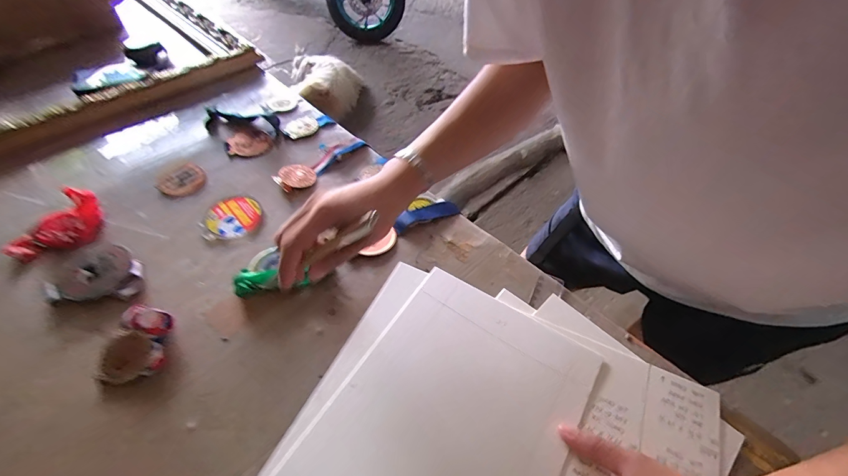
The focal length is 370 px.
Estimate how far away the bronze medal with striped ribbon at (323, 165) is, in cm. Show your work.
Opposite edges: (278, 185), (367, 145)
Physical size ≈ 15.0 cm
Apparent size = √((367 − 278)² + (185 − 145)²) = 98 px
Depth = focal length × physical size ÷ apparent size = 370 × 15.0 ÷ 98 = 56.6 cm
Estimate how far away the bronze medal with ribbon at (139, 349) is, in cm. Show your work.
Opposite edges: (140, 304), (118, 384)
Physical size ≈ 8.4 cm
Apparent size = √((140 − 118)² + (384 − 304)²) = 83 px
Depth = focal length × physical size ÷ apparent size = 370 × 8.4 ÷ 83 = 37.4 cm
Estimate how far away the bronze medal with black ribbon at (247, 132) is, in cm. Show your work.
Opposite edges: (205, 127), (281, 131)
Physical size ≈ 12.6 cm
Apparent size = √((281 − 205)² + (131 − 127)²) = 76 px
Depth = focal length × physical size ÷ apparent size = 370 × 12.6 ÷ 76 = 61.3 cm
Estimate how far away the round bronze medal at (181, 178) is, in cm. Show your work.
Opposite edges: (159, 192), (204, 170)
Physical size ≈ 7.2 cm
Apparent size = √((204 − 159)² + (192 − 170)²) = 50 px
Depth = focal length × physical size ÷ apparent size = 370 × 7.2 ÷ 50 = 53.3 cm
